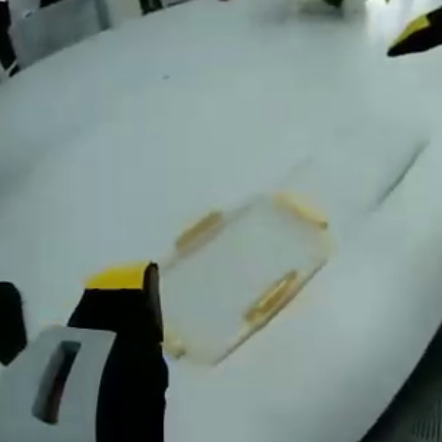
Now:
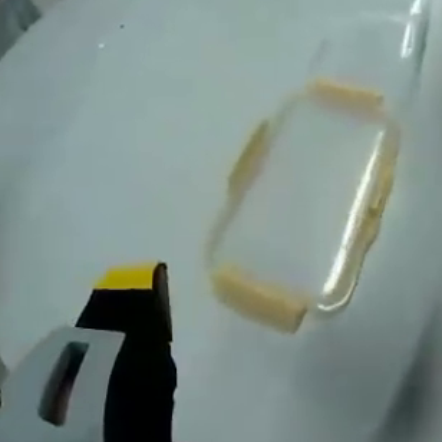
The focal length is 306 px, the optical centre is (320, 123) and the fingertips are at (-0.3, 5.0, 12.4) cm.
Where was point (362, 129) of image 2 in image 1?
[297, 246]
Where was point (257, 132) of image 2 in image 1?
[208, 217]
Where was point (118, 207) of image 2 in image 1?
[103, 221]
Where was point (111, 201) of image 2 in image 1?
[100, 215]
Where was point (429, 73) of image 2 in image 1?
[385, 213]
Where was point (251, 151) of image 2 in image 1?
[200, 229]
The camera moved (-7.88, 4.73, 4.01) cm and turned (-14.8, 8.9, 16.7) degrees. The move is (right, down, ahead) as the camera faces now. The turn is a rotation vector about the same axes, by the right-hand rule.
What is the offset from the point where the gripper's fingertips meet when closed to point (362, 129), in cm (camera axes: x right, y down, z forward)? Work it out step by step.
Same point in image 1: (297, 246)
Lens distortion: small
Without the rotation = (297, 246) rotated by (14.8, -8.9, -16.7) degrees = (276, 171)
Disparity in x = 276 - 362 = -86 px
Pixels from centre = 276 - 320 = -44 px
Depth = (focal length * move right - pixels from centre * move ahead) / disparity = (306 * (-7.88) - (-44) * 4.01) / (-86) = (-2411.28 - (-176.44)) / (-86) = -2234.84 / (-86) = 26.0 cm
Right of the camera = (x - centre x) * depth / focal length = (362 - 320) * 26.0 / 306 = 3.6 cm
Down from the camera = (y - centre y) * depth / focal length = (129 - 123) * 26.0 / 306 = 0.5 cm
From the fingertips = (right, down, depth) - fingertips = (3.6, 0.5, 26.0) - (-0.3, 5.0, 12.4) = (3.9, -4.5, 13.6) cm
If I closed now, would that point be between the fingertips? no
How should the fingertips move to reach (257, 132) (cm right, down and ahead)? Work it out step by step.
Same point in image 1: (208, 217)
Lens distortion: too large to triangulate
Estimated depth: about 23.2 cm
Right of the camera = (x - centre x) * depth / focal length = (257 - 320) * 23.2 / 306 = -4.8 cm
Down from the camera = (y - centre y) * depth / focal length = (132 - 123) * 23.2 / 306 = 0.7 cm
From the fingertips = (right, down, depth) - fingertips = (-4.8, 0.7, 23.2) - (-0.3, 5.0, 12.4) = (-4.5, -4.3, 10.8) cm
If I closed now, would that point be between the fingertips? no
